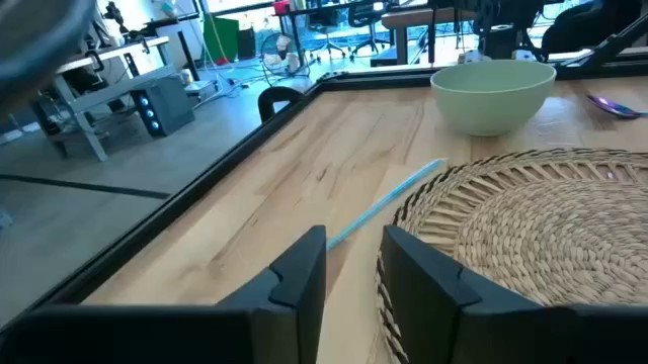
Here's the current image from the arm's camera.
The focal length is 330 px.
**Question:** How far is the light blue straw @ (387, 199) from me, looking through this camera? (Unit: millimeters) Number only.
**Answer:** 358

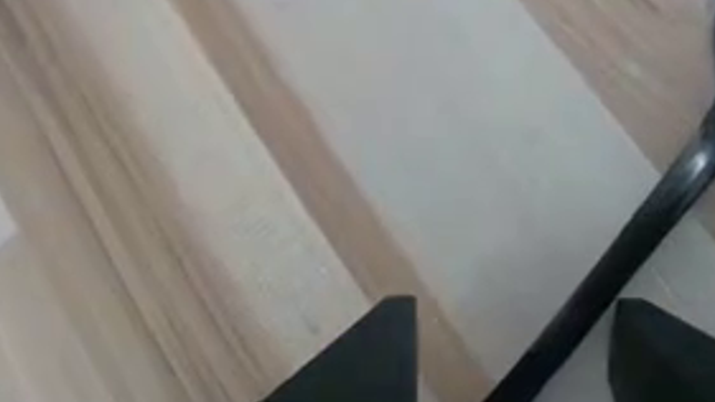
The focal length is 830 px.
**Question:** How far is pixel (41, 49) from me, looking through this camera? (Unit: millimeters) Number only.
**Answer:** 141

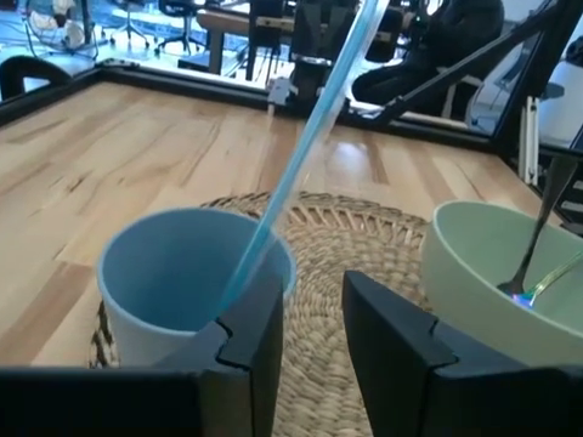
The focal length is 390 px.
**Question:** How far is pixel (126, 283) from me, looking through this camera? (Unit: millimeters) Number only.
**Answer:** 169

